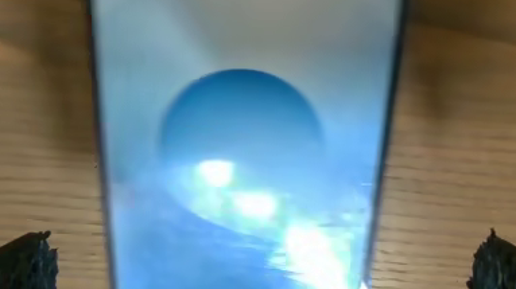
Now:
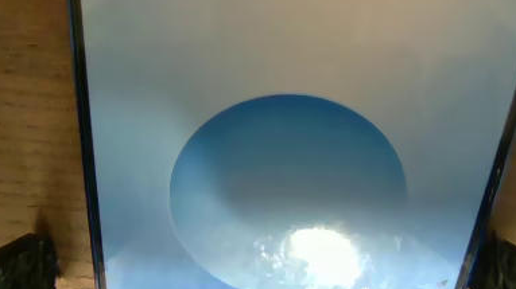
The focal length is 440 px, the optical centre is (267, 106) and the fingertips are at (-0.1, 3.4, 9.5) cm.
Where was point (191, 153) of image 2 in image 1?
[173, 114]
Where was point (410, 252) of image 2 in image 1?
[335, 187]
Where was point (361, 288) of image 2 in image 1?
[300, 218]
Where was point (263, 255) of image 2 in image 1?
[226, 195]
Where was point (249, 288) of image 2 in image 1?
[219, 221]
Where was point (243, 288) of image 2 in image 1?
[214, 222]
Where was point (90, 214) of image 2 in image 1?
[100, 166]
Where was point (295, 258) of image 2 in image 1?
[249, 196]
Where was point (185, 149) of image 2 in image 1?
[168, 111]
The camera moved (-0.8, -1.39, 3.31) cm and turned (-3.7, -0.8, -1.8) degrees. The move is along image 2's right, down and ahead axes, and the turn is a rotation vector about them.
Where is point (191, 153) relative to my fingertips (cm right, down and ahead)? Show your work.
Match in image 1: (173, 114)
Lens distortion: small
With the camera's turn undone = (173, 114) rotated by (3.7, 0.8, 1.8) degrees = (180, 83)
Parallax in y = 83 - 153 = -70 px
Pixels from centre = 83 - 106 = -23 px
Depth = (focal length * move down - pixels from centre * move ahead) / parallax = (440 * (-1.39) - (-23) * 3.31) / (-70) = (-611.6 - (-76.13)) / (-70) = -535.47 / (-70) = 7.6 cm
Right of the camera = (x - centre x) * depth / focal length = (191 - 267) * 7.6 / 440 = -1.3 cm
Down from the camera = (y - centre y) * depth / focal length = (153 - 106) * 7.6 / 440 = 0.8 cm
From the fingertips = (right, down, depth) - fingertips = (-1.3, 0.8, 7.6) - (-0.1, 3.4, 9.5) = (-1.2, -2.6, -1.9) cm
Would closing now pinch that exact spot? no
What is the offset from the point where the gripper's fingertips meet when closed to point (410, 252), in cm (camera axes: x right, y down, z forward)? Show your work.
Match in image 1: (335, 187)
Lens distortion: small
With the camera's turn undone = (335, 187) rotated by (3.7, 0.8, 1.8) degrees = (338, 160)
Parallax in y = 160 - 252 = -92 px
Pixels from centre = 160 - 106 = 54 px
Depth = (focal length * move down - pixels from centre * move ahead) / parallax = (440 * (-1.39) - 54 * 3.31) / (-92) = (-611.6 - 178.74) / (-92) = -790.34 / (-92) = 8.6 cm
Right of the camera = (x - centre x) * depth / focal length = (410 - 267) * 8.6 / 440 = 2.8 cm
Down from the camera = (y - centre y) * depth / focal length = (252 - 106) * 8.6 / 440 = 2.9 cm
From the fingertips = (right, down, depth) - fingertips = (2.8, 2.9, 8.6) - (-0.1, 3.4, 9.5) = (2.9, -0.5, -0.9) cm
Would closing now pinch that exact spot? maybe
